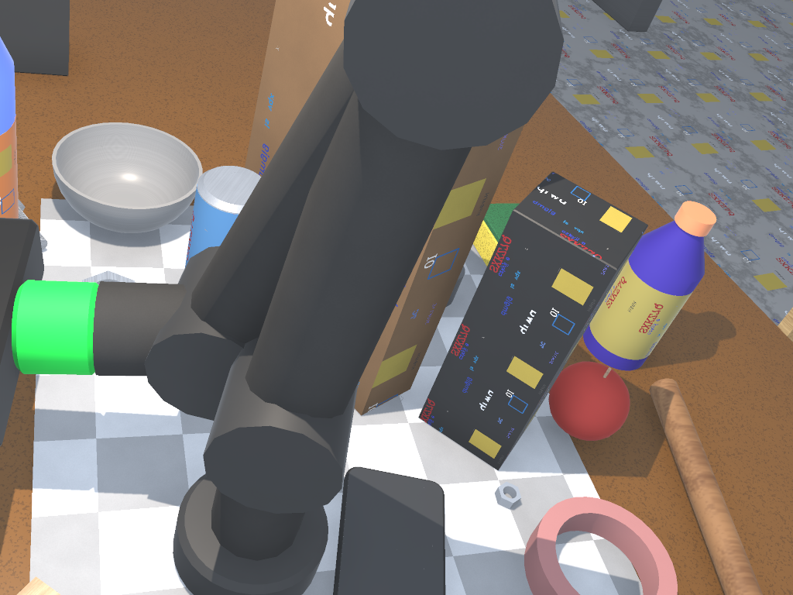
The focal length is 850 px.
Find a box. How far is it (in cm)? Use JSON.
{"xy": [529, 314], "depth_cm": 56.2}
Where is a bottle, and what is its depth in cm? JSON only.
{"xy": [650, 290], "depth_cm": 71.5}
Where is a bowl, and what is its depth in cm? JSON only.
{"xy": [126, 175], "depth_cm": 76.5}
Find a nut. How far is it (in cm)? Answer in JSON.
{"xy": [510, 491], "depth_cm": 63.2}
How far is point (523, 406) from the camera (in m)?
0.60
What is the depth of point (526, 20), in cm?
26.4
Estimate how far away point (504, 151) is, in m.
0.53
